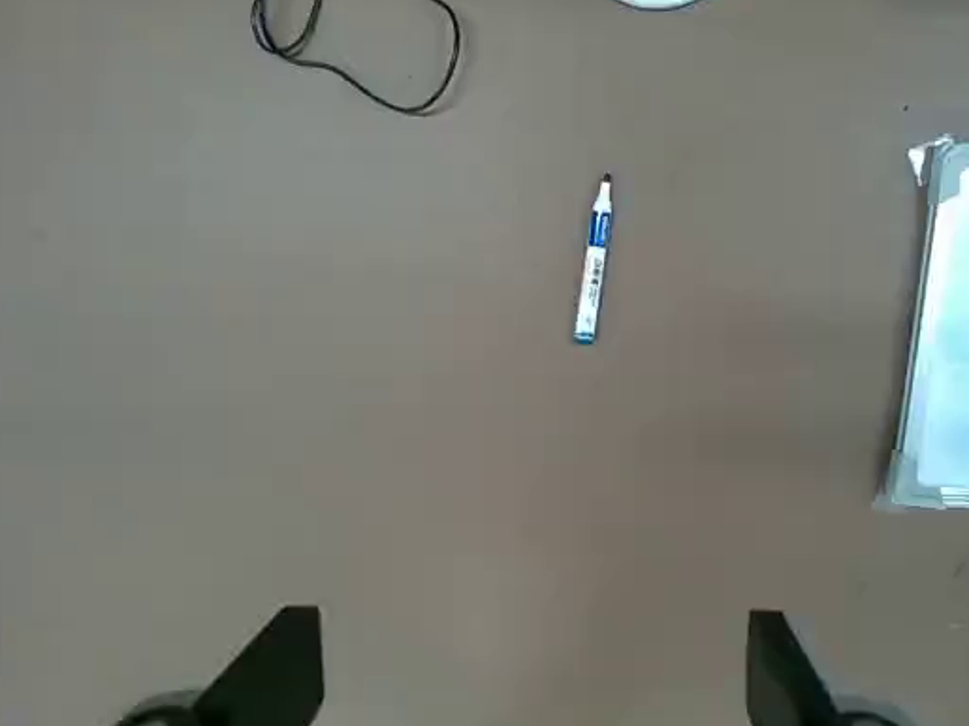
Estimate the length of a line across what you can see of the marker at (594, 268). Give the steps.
Physical span: about 13.5 cm
Edges: (583, 343), (608, 176)
Span in the image = sqrt((608 - 583)^2 + (343 - 176)^2) = 169 px
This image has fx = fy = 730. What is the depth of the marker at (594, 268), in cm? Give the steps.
Depth = focal length * physical span / span in the image = 730 * 13.5 / 169 = 58.3 cm
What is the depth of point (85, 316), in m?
0.62
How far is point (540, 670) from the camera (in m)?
0.67
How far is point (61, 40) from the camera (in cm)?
57.5
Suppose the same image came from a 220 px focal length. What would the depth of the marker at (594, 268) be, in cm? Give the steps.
Depth = focal length * physical span / span in the image = 220 * 13.5 / 169 = 17.6 cm
